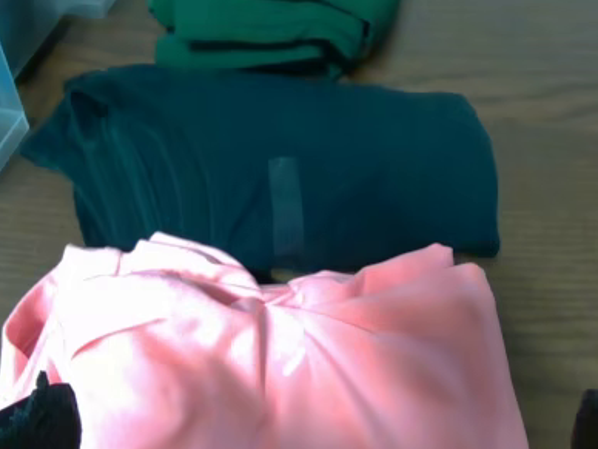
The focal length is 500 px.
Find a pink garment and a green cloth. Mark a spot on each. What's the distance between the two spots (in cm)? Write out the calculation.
Pink garment: pixel (301, 401), depth ≈ 15.9 cm
Green cloth: pixel (310, 175), depth ≈ 22.1 cm
Gap in the image plane ≈ 8.1 cm
Depth gap = 22.1 - 15.9 = 6.2 cm
Distance = sqrt(gap in the image plane^2 + depth gap^2) = sqrt(8.1^2 + 6.2^2) = 10.2 cm
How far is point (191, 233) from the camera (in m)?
0.205
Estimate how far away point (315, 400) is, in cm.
15.9
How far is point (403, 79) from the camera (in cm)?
31.3
